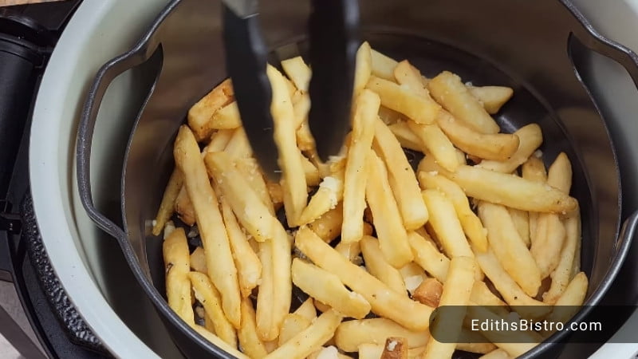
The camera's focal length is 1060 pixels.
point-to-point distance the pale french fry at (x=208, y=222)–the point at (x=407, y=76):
12.1cm
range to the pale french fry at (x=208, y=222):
45.8cm
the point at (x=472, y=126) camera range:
49.8cm
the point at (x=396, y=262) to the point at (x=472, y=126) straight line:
8.4cm
